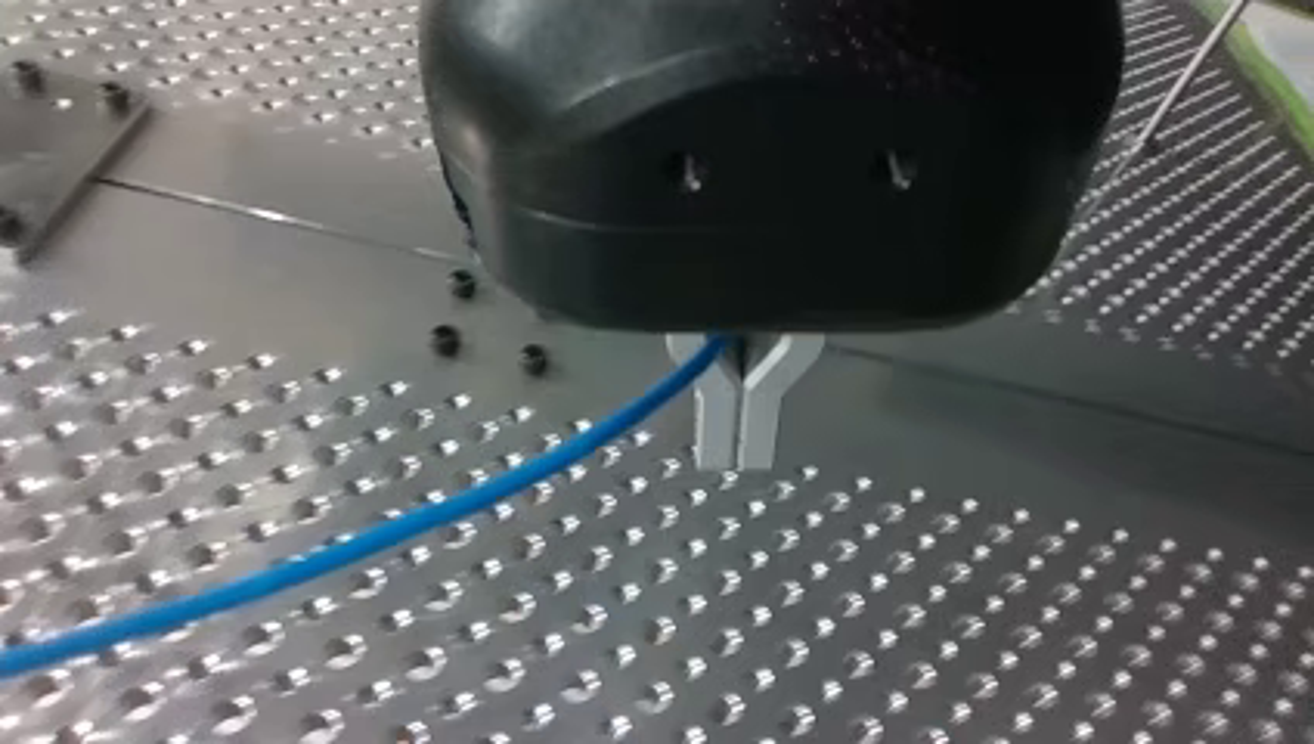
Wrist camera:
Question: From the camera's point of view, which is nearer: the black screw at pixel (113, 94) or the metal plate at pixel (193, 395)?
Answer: metal plate

